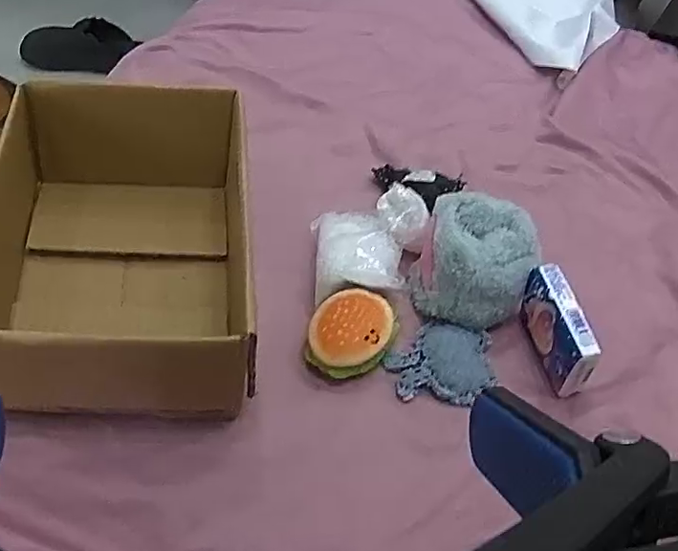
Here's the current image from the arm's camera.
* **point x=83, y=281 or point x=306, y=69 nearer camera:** point x=83, y=281
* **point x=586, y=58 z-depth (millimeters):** 699
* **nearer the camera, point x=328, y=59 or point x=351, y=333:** point x=351, y=333
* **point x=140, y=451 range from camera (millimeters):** 392
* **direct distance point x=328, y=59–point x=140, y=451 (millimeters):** 412
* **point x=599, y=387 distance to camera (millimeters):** 447
